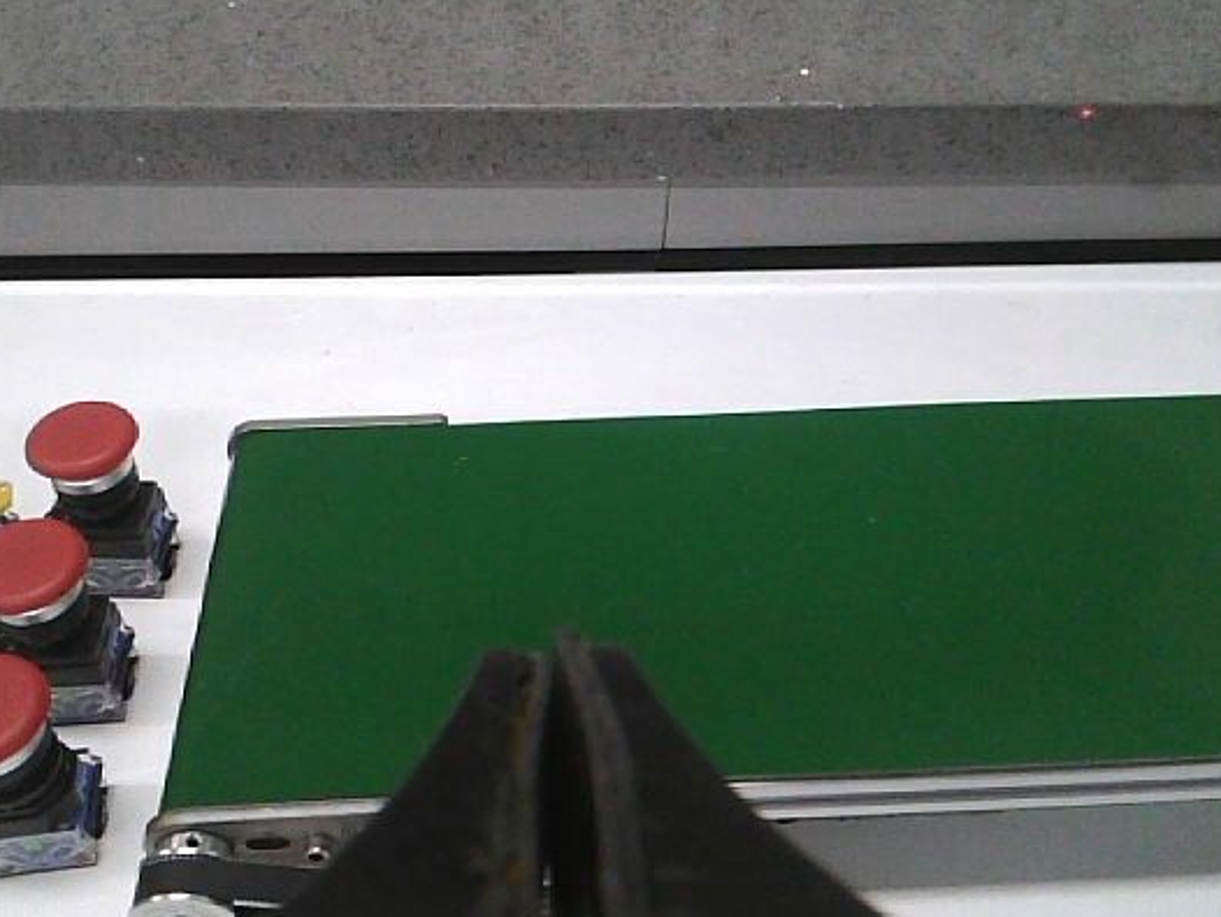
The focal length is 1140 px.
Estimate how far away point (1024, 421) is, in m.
0.421
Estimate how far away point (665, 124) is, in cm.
53.7
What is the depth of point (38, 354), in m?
0.554
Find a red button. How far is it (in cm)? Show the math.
Location: (82, 442)
Endpoints: (26, 442), (135, 442)
Size in pixels = 135 - 26 = 109 px
Real size ≈ 3.7 cm
Distance = focal length * real size / size in pixels = 1140 * 3.7 / 109 = 38.7 cm
